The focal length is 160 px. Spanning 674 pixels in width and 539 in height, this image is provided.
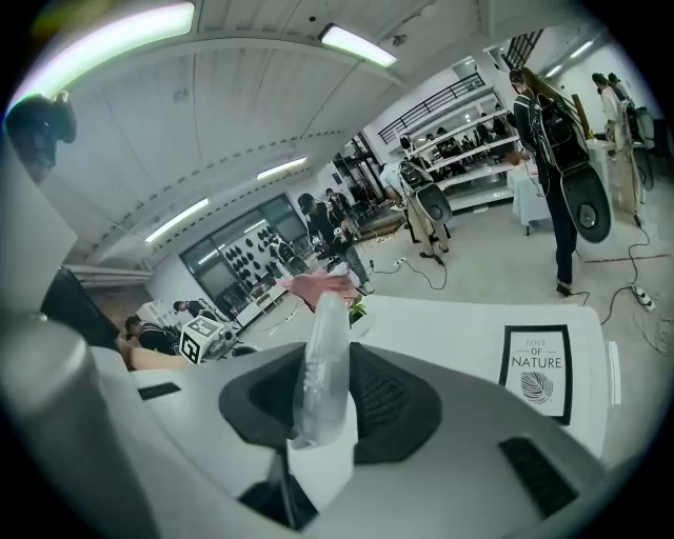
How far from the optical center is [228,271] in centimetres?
389.8

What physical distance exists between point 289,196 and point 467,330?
17.742 feet

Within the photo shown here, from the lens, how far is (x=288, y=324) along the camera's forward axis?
2.748m

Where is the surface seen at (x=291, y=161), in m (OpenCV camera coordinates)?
(-0.966, -2.218, 2.913)

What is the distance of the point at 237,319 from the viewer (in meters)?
3.719

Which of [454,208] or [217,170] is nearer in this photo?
[217,170]

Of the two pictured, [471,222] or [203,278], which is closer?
[471,222]

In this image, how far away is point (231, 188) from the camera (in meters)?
3.033

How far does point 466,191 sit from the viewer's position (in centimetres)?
274.0

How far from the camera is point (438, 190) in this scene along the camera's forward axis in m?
1.496

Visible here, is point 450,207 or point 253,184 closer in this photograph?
point 450,207

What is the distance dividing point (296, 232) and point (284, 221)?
50.6 cm

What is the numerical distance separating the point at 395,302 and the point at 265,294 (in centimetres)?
392.4

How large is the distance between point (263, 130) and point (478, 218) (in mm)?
3804

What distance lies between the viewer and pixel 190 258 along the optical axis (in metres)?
3.300

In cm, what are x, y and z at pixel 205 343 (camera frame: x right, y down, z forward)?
(-24.2, 14.2, 22.7)

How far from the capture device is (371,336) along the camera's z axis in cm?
50.7

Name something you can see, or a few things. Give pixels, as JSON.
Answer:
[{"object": "calculator", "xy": [321, 357]}]
